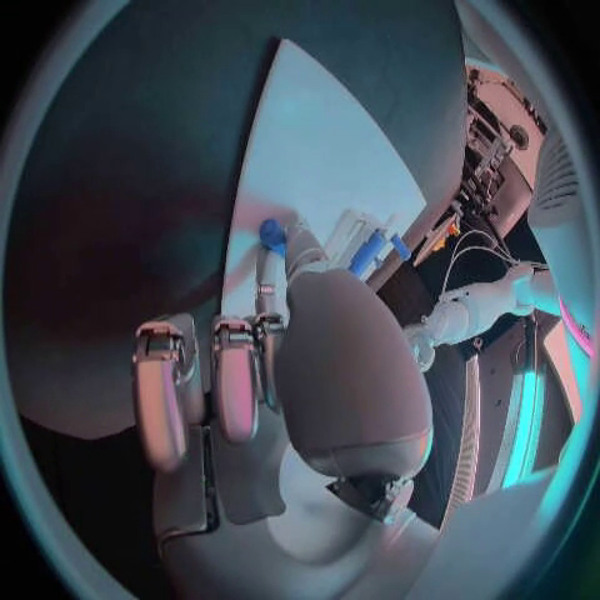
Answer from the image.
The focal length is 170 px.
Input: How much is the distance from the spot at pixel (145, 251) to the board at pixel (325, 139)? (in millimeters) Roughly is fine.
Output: 117mm
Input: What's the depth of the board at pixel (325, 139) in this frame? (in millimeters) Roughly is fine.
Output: 83mm
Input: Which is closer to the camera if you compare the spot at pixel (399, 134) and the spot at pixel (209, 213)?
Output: the spot at pixel (209, 213)
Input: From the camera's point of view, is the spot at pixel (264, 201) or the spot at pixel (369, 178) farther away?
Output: the spot at pixel (369, 178)
